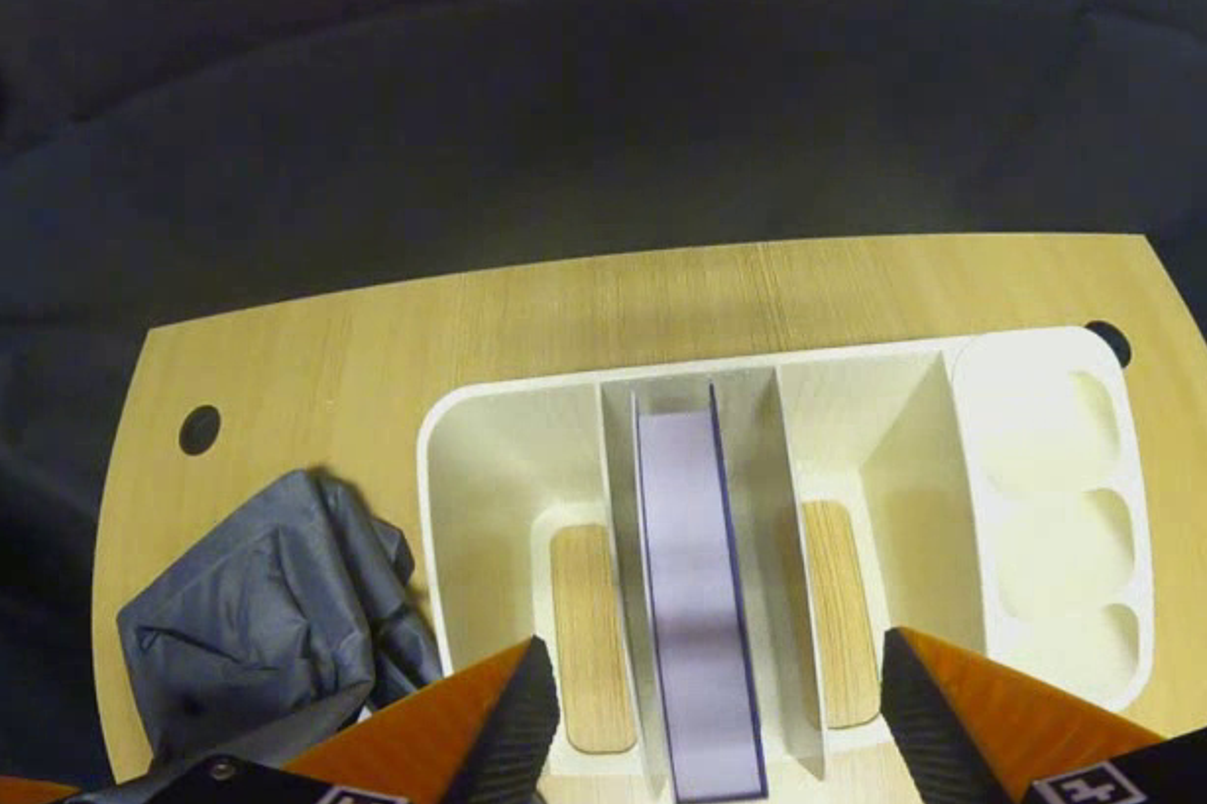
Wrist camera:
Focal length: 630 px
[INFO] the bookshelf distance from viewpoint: 31 cm.
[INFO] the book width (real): 3 cm.
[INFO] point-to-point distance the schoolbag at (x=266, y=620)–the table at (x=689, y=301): 44 cm.
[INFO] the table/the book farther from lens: The table.
